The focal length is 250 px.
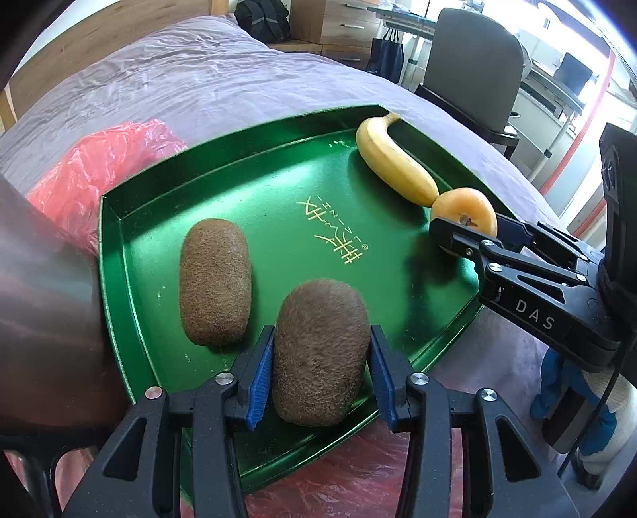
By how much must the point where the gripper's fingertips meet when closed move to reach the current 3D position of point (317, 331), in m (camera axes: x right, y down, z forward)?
(0.000, -0.010, -0.034)

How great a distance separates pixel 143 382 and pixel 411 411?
4.93 inches

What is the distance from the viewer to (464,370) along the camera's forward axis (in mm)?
122

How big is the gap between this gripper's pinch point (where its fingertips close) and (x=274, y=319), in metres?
0.03

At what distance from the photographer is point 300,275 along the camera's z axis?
0.494 ft

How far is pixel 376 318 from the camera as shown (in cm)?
14.1

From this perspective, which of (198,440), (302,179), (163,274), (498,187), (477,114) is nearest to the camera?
(198,440)

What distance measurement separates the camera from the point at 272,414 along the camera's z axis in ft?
0.35

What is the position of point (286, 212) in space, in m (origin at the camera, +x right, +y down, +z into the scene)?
(-0.024, -0.042, 0.175)

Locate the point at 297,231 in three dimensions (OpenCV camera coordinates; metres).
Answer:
(-0.015, -0.026, 0.167)

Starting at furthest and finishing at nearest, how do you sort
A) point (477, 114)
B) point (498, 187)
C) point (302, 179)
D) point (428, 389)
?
1. point (477, 114)
2. point (498, 187)
3. point (302, 179)
4. point (428, 389)

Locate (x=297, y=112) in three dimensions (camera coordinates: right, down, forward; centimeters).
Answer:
(-2.5, -18.0, 24.1)

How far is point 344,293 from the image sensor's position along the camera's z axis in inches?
4.18

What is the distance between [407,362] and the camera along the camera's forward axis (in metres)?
0.08

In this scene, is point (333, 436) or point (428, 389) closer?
point (428, 389)

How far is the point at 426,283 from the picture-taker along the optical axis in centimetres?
15.6

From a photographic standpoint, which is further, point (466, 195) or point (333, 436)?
point (466, 195)

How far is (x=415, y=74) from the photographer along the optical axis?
3.834 feet

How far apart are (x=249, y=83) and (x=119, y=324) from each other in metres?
0.39

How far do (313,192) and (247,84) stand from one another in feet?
0.94

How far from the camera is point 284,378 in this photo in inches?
3.58

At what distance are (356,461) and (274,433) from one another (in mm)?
44

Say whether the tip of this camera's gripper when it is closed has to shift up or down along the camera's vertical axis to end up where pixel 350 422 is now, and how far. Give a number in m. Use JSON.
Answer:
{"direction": "down", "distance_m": 0.037}

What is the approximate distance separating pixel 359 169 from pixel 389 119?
0.08 meters

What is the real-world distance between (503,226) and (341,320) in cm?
15.5

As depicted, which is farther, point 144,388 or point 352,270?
point 352,270

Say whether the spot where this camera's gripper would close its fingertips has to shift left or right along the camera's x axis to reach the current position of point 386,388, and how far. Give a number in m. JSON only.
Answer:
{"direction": "right", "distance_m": 0.022}
